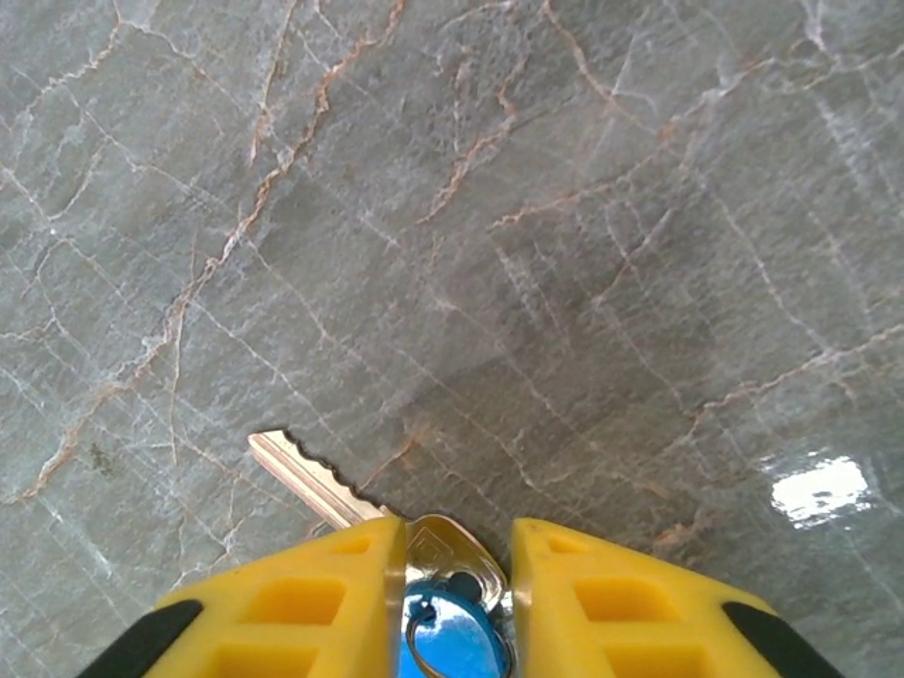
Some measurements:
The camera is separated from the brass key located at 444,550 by 9.6 cm.
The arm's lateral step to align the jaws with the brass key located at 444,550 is 0.3 cm left.
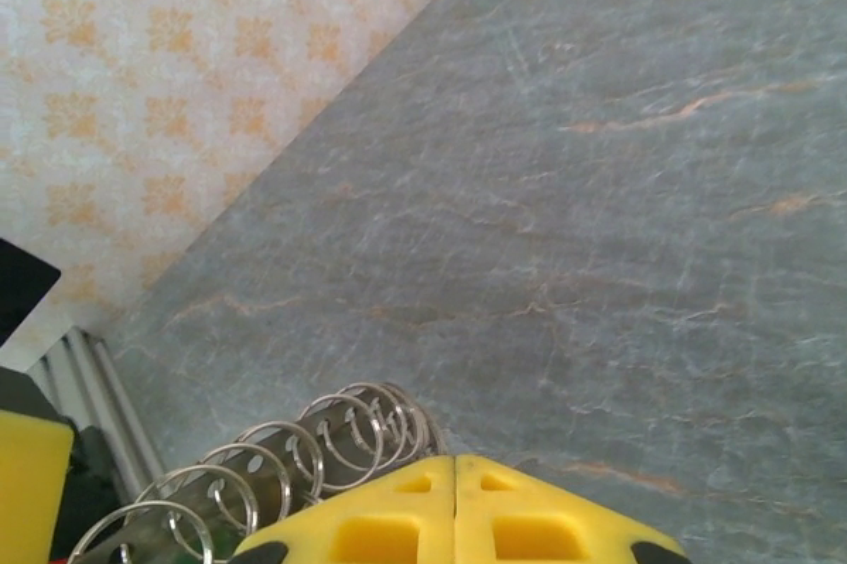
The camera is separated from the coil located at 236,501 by 10.7 cm.
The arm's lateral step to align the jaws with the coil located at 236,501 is 4.4 cm left.
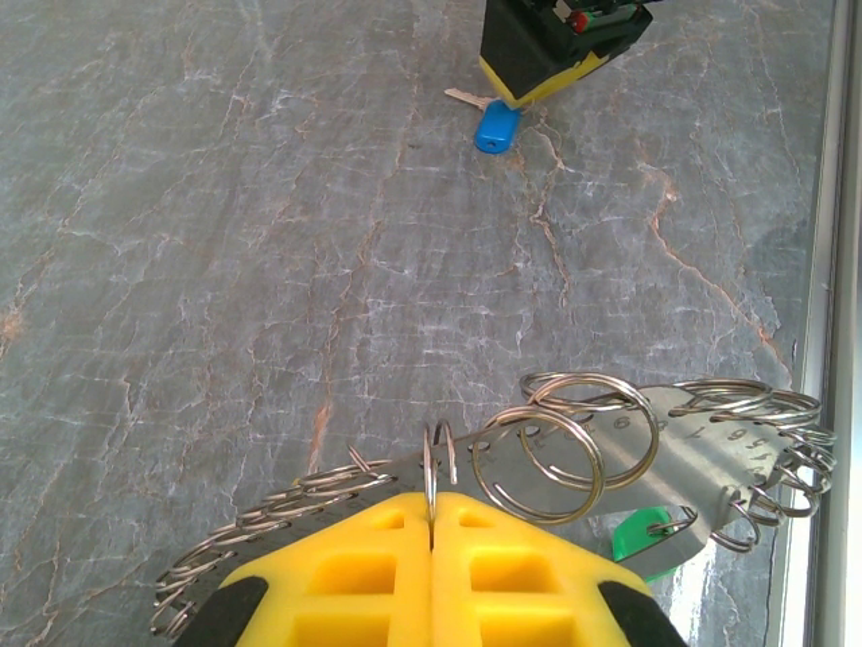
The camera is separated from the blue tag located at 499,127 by 32.2 cm.
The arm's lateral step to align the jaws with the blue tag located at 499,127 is 4.0 cm right.
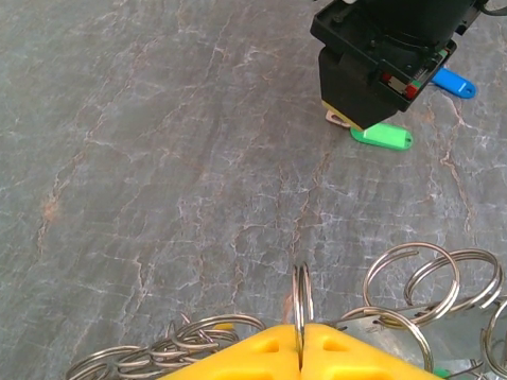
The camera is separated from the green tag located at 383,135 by 31.4 cm.
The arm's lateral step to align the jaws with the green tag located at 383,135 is 6.2 cm right.
